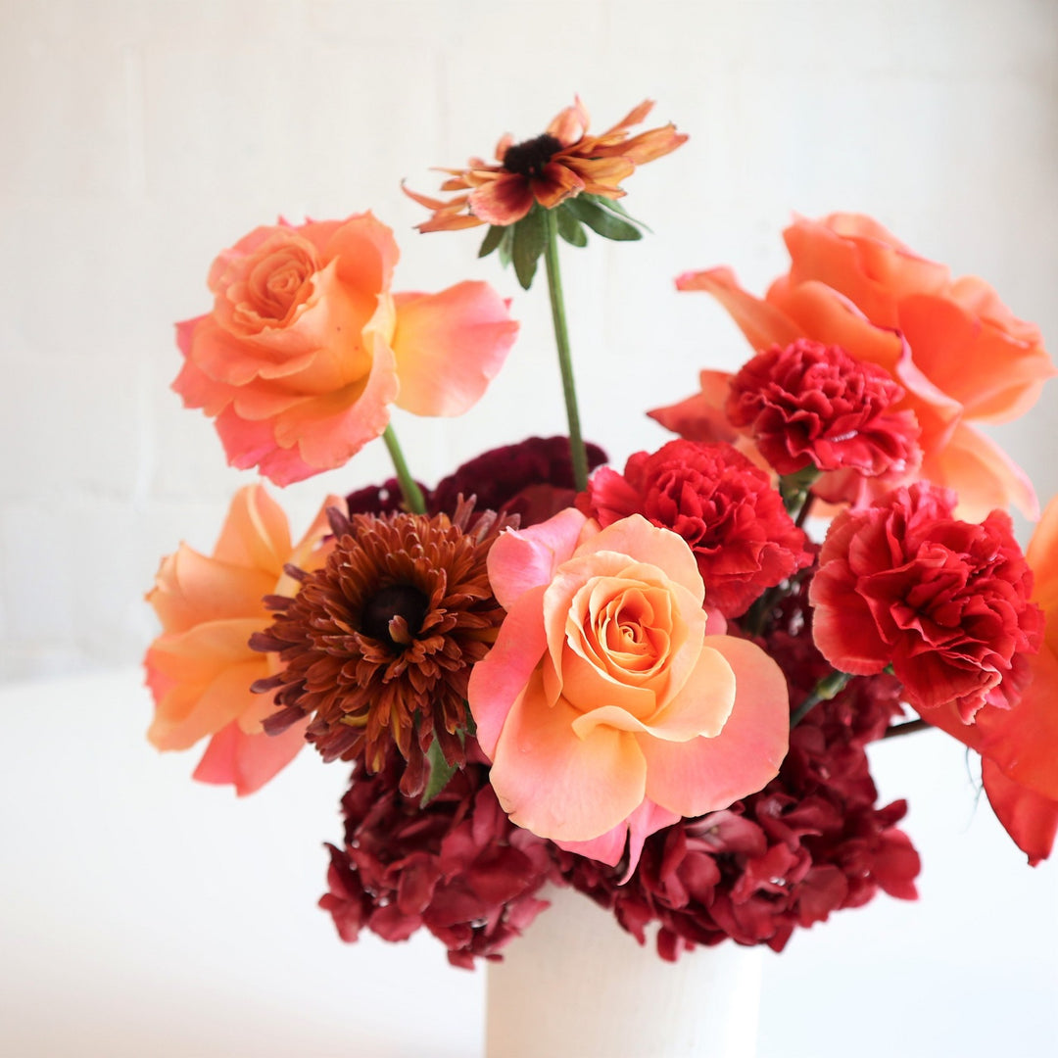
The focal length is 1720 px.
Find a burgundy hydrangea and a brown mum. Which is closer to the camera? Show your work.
Burgundy hydrangea: pixel (776, 835), depth ~ 55.5 cm
Brown mum: pixel (386, 639), depth ~ 49.6 cm
Comparison: 49.6 < 55.5
Closer: brown mum
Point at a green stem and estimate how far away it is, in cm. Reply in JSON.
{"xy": [563, 352], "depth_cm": 56.8}
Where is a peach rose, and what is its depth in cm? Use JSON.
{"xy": [895, 338], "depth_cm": 55.2}
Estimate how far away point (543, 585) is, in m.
0.479
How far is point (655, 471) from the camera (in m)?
0.503
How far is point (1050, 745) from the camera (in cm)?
48.9
